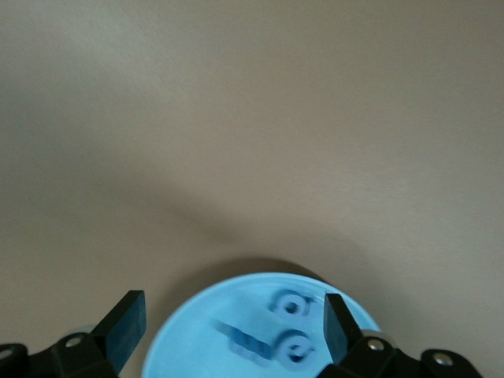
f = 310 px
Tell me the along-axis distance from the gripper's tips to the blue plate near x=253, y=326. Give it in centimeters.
8.3 centimeters.
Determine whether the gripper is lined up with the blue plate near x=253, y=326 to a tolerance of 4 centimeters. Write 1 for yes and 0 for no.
0
